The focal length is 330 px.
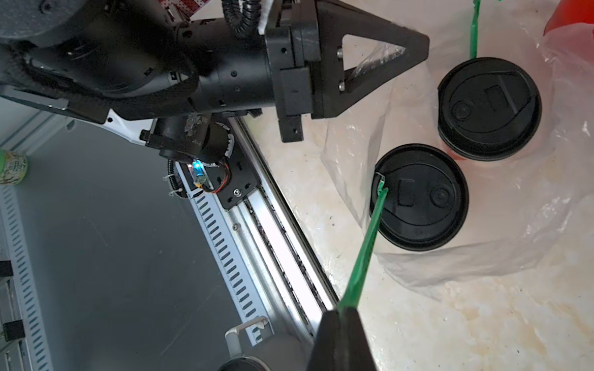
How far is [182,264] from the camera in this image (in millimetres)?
568

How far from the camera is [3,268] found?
699mm

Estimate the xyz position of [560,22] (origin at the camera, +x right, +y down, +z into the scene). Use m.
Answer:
(0.329, -0.188, 0.360)

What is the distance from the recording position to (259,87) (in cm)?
20.5

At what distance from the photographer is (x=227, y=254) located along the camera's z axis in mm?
540

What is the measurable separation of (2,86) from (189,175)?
358mm

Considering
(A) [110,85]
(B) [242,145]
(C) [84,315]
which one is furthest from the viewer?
(C) [84,315]

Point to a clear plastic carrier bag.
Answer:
[571,162]

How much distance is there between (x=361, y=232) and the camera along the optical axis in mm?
467

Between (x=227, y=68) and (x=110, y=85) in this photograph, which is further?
(x=227, y=68)

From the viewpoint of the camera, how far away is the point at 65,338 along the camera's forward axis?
24.97 inches

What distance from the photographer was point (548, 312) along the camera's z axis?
375 millimetres

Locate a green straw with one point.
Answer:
(366,250)

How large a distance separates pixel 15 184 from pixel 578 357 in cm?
98.2

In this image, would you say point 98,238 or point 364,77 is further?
point 98,238

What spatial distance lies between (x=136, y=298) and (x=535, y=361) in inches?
22.65

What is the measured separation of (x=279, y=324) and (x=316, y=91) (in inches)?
14.60

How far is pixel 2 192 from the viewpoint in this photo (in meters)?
0.756

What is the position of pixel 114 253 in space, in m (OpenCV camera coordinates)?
(-0.308, 0.103, 0.624)
